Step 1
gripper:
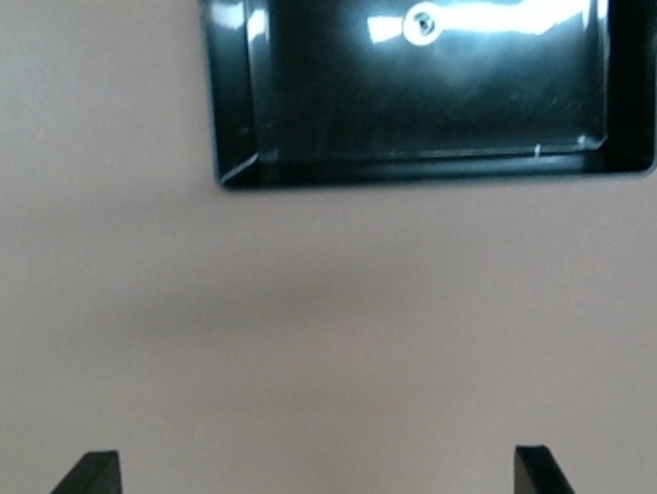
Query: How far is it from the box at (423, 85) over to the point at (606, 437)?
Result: 0.366 m
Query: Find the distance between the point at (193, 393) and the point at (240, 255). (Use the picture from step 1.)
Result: 0.149 m
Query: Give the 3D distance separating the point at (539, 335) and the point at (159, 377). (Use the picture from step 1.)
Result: 0.363 m
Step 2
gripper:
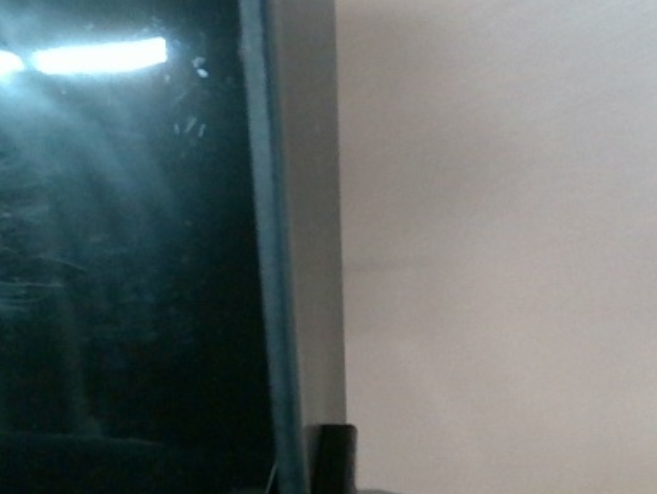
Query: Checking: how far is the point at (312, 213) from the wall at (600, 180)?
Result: 0.164 m
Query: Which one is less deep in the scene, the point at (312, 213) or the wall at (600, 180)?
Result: The point at (312, 213)
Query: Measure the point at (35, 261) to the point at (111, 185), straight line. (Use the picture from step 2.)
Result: 0.035 m
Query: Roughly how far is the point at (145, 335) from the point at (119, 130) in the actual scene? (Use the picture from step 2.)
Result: 0.063 m
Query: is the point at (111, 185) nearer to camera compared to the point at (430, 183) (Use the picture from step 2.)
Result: Yes
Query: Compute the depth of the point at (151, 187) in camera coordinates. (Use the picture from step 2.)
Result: 0.192 m
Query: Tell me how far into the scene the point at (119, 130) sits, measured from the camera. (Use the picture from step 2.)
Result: 0.188 m
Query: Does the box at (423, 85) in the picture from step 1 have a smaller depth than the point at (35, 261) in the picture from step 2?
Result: No
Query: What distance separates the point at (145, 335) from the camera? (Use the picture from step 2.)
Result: 0.207 m
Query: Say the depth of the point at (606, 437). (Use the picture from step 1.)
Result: 0.615 m
